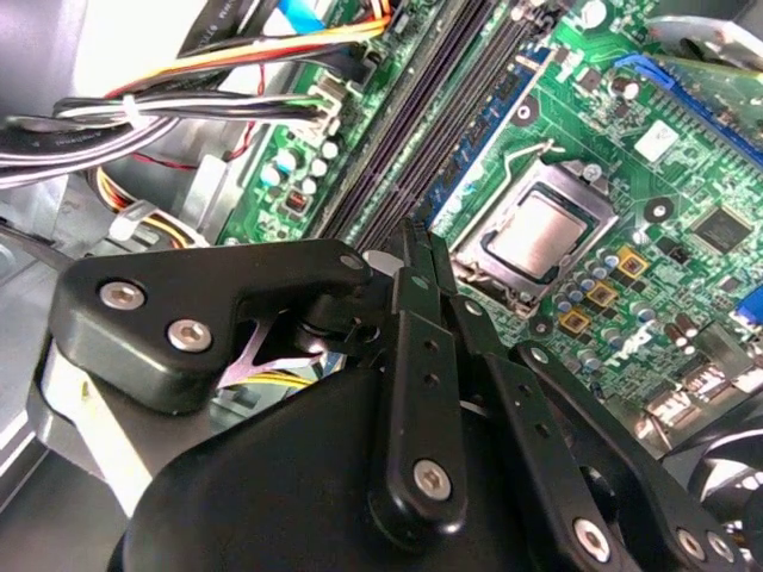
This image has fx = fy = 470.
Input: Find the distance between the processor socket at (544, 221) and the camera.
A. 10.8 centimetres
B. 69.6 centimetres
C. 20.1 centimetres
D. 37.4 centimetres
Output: C
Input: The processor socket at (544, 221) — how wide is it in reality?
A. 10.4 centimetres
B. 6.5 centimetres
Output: B
